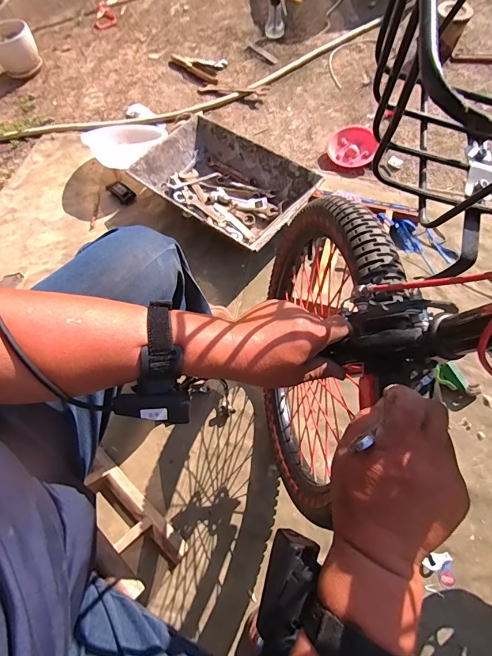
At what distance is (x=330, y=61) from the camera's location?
1341 mm

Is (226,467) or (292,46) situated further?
(292,46)

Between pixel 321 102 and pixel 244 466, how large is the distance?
123.7cm

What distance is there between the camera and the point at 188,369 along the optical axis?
0.326 metres

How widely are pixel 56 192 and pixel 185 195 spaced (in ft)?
1.415

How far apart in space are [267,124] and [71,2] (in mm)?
1222

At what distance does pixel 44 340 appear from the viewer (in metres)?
0.276

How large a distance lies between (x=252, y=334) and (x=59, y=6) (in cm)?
208.5

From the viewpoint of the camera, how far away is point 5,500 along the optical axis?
0.814 feet

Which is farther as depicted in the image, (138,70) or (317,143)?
(138,70)

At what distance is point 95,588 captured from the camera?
38.2 centimetres

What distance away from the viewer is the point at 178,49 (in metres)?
1.449

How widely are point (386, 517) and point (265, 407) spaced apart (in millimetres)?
553

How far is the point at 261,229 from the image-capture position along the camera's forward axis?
3.371ft

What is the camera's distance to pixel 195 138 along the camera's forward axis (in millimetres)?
1112

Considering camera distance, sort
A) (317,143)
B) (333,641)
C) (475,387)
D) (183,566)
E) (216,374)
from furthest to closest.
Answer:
(317,143) > (475,387) > (183,566) > (216,374) > (333,641)

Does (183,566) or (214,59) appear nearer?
(183,566)

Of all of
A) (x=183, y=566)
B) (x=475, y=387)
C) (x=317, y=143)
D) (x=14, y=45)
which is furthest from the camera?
(x=14, y=45)

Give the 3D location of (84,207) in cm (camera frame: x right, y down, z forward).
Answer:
(-50.0, -37.3, 112.1)

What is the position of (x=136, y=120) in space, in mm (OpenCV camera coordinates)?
(-389, -734, 1278)

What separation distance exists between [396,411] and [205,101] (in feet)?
4.541

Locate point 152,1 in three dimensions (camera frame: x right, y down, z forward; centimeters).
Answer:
(-40.8, -142.1, 157.1)

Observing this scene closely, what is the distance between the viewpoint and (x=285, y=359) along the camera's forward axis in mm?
334
